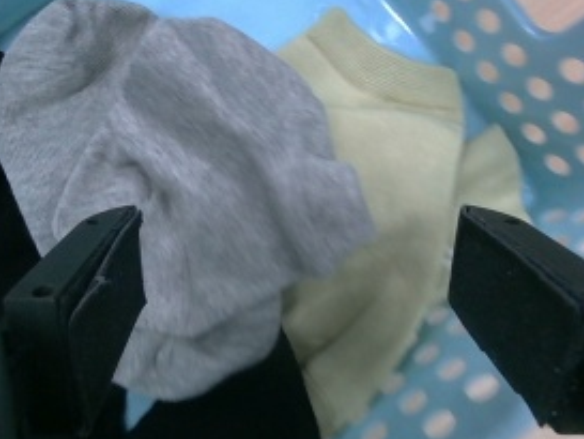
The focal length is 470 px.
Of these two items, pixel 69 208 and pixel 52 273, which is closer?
pixel 52 273

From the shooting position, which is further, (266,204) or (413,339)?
(413,339)

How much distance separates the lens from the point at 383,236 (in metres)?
0.176

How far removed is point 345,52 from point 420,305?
103 millimetres

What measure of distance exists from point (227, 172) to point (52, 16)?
0.084 m

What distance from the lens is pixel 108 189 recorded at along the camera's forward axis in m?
0.157

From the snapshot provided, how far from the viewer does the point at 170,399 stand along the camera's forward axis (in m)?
0.159

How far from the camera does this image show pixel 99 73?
0.167m

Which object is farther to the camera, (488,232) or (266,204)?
(266,204)

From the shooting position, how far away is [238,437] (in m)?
0.160

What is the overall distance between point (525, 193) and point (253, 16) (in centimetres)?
13.5

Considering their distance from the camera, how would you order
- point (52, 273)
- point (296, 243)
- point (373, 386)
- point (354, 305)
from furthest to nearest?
point (354, 305) > point (373, 386) > point (296, 243) > point (52, 273)

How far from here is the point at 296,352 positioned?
17.7cm

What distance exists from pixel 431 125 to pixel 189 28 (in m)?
0.100

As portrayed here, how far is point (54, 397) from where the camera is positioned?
0.217 ft

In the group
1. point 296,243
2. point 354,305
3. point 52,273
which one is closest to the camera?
point 52,273

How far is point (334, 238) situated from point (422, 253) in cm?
5.4

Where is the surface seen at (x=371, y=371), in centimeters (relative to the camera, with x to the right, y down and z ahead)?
(2.6, 5.1, 16.1)

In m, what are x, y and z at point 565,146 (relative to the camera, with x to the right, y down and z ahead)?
(0.100, -0.027, 0.177)

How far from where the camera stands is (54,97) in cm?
15.7

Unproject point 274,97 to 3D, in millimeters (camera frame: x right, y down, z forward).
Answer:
(-6, -38, 144)

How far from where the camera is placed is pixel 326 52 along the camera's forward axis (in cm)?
19.0

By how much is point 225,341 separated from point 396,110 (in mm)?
111
